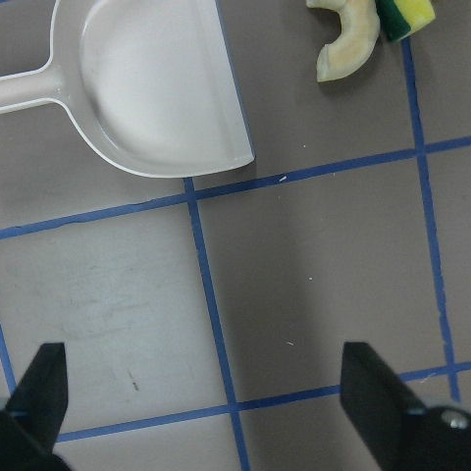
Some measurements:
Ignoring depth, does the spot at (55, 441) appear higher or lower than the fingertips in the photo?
Lower.
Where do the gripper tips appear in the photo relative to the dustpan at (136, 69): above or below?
Below.
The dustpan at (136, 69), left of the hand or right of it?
Left.
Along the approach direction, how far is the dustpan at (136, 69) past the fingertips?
34.4 cm.
